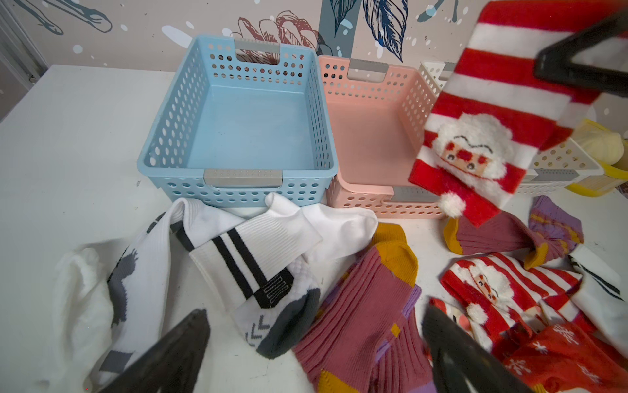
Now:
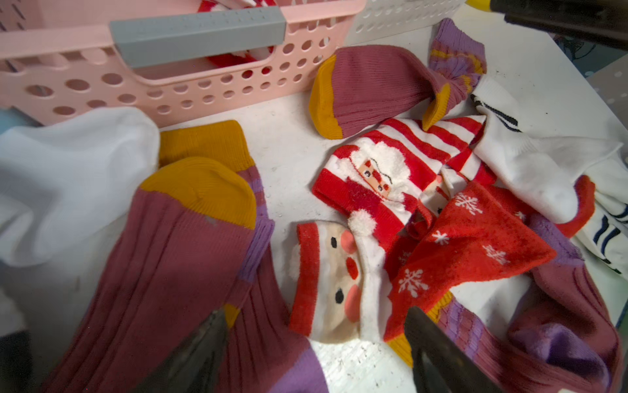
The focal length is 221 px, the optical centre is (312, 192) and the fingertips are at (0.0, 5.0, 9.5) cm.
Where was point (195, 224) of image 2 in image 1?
[385, 273]
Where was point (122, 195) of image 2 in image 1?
[349, 246]
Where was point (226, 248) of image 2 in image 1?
[398, 292]
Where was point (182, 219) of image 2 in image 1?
[380, 267]
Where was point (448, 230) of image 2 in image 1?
[547, 344]
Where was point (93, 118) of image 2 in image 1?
[352, 209]
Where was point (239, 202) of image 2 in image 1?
[409, 270]
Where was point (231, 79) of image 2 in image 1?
[410, 207]
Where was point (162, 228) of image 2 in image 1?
[373, 269]
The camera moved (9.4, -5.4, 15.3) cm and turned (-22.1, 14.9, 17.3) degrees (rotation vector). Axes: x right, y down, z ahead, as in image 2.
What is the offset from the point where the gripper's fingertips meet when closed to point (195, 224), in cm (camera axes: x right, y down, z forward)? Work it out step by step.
In image 1: (385, 273)
Lens distortion: small
With the camera's turn undone = (385, 273) rotated by (22.1, -14.9, -17.3) degrees = (330, 169)
Shift in x = 330 - 195 = 135 px
Pixels from centre = 330 - 312 = 18 px
Depth = (focal length * move right - pixels from centre * move ahead) / shift = (221 * 9.4 - 18 * 15.3) / 135 = (2077.4 - 275.4) / 135 = 1802 / 135 = 13.3 cm
Right of the camera = (x - centre x) * depth / focal length = (195 - 312) * 13.3 / 221 = -7.0 cm
Down from the camera = (y - centre y) * depth / focal length = (224 - 192) * 13.3 / 221 = 1.9 cm
From the fingertips = (right, down, depth) - fingertips = (-7.0, 1.9, 13.3) - (0.0, 5.0, 9.5) = (-7.0, -3.1, 3.8) cm
Between the fingers? no
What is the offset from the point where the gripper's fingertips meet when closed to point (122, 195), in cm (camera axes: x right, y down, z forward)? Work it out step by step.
In image 1: (349, 246)
Lens distortion: small
With the camera's turn undone = (349, 246) rotated by (22.1, -14.9, -17.3) degrees = (292, 156)
Shift in x = 292 - 122 = 170 px
Pixels from centre = 292 - 312 = -20 px
Depth = (focal length * move right - pixels from centre * move ahead) / shift = (221 * 9.4 - (-20) * 15.3) / 170 = (2077.4 - (-306)) / 170 = 2383.4 / 170 = 14.0 cm
Right of the camera = (x - centre x) * depth / focal length = (122 - 312) * 14.0 / 221 = -12.0 cm
Down from the camera = (y - centre y) * depth / focal length = (195 - 192) * 14.0 / 221 = 0.2 cm
From the fingertips = (right, down, depth) - fingertips = (-12.0, 0.2, 14.0) - (0.0, 5.0, 9.5) = (-12.0, -4.8, 4.5) cm
Between the fingers? no
